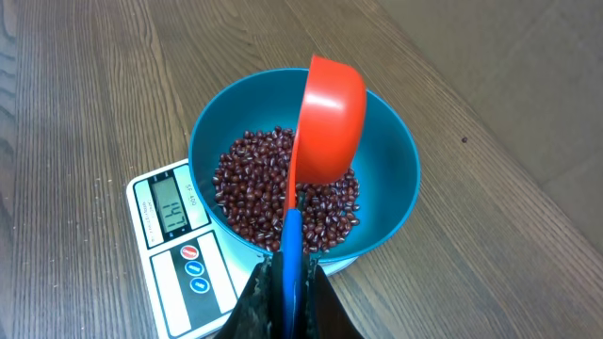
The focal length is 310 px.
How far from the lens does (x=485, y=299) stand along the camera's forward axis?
11.34 inches

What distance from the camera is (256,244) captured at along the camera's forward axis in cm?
22.7

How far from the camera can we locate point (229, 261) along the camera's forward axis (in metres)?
0.253

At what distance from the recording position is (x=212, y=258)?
25.4cm

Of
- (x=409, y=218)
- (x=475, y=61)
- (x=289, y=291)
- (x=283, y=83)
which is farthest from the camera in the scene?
(x=475, y=61)

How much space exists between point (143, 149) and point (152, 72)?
0.387 ft

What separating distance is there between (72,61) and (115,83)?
0.067m

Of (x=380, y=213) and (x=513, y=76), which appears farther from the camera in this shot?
(x=513, y=76)

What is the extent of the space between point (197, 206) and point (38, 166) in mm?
169

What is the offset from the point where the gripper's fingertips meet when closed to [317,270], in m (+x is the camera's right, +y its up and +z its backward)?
(0.005, 0.006, 0.009)

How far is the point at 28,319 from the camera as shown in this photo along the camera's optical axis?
231mm

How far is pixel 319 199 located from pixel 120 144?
22.2 cm

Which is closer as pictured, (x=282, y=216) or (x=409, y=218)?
(x=282, y=216)

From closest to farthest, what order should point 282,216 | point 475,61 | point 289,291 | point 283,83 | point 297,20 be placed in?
point 289,291 → point 282,216 → point 283,83 → point 475,61 → point 297,20

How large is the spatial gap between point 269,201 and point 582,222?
0.362 meters

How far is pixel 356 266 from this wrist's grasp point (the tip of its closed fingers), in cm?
20.9

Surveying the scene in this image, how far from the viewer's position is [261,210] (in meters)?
0.240

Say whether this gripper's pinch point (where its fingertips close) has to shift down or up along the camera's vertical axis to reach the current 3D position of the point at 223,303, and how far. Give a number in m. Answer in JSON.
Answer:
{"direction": "down", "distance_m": 0.071}

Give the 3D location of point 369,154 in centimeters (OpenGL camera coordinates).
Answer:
(6.6, 1.2, -28.4)

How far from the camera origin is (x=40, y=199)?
0.920ft

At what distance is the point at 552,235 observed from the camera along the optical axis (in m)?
0.337

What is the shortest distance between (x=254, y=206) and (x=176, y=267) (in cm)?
8.4

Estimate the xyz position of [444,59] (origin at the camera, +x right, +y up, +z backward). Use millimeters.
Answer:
(217, 162, -454)

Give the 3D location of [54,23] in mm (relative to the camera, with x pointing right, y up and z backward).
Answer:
(-329, 195, -407)

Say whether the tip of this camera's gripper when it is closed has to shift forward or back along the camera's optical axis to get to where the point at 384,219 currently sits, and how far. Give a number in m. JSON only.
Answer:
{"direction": "forward", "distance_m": 0.136}

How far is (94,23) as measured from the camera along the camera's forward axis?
0.417 m

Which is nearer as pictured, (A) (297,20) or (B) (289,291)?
(B) (289,291)
